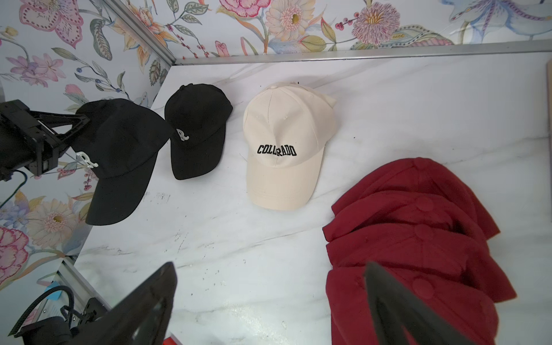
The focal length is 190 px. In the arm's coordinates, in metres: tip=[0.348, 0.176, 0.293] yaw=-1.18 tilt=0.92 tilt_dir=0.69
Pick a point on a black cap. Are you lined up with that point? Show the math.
Black cap: pixel (120, 155)
Where the gripper would land if it went straight down: (329, 260)
Gap right in the picture ≈ -0.323 m
Gap up in the picture ≈ 0.155 m
Picture right, in the arm's axes = (cos(yaw), sin(yaw)) = (cos(-1.18), sin(-1.18)) = (0.381, -0.925)
Picture up, in the arm's axes = (-sin(yaw), cos(yaw)) = (0.925, 0.381)
Move = gap right · picture right + gap up · picture up = -0.323 · (0.381, -0.925) + 0.155 · (0.925, 0.381) = (0.020, 0.358) m
New position = tip + move = (0.348, 0.176) + (0.020, 0.358) = (0.368, 0.534) m
Distance to move = √(0.020² + 0.358²) = 0.359 m
Lined up (within 0.02 m)? 0.359 ≥ 0.02, so no
